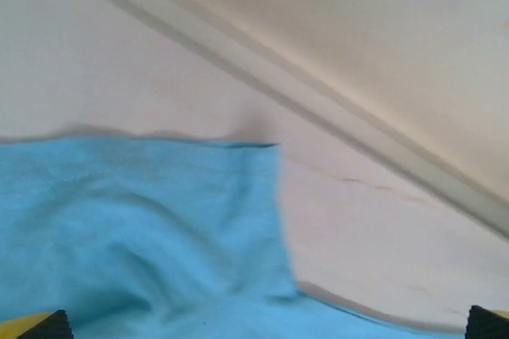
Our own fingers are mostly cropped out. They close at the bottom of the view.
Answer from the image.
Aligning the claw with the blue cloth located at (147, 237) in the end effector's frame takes 6.2 centimeters to the left and 5.0 centimeters down.
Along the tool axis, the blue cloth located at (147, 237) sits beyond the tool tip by 11.3 centimeters.
